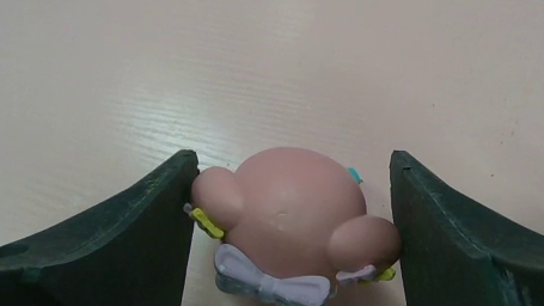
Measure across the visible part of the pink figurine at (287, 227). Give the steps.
Physical span ≈ 4.4 cm
Edge pixels: (216, 269), (359, 185)
Apparent span = √((359 - 216)² + (269 - 185)²) = 166 px
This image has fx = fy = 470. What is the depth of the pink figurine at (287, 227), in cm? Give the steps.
Distance = focal length × physical span / apparent span = 470 × 4.4 / 166 = 12.5 cm
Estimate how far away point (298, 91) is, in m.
0.20
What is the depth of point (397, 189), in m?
0.14
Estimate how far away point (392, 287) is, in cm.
15.7
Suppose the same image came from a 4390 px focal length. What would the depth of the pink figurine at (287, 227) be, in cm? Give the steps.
Distance = focal length × physical span / apparent span = 4390 × 4.4 / 166 = 116.4 cm
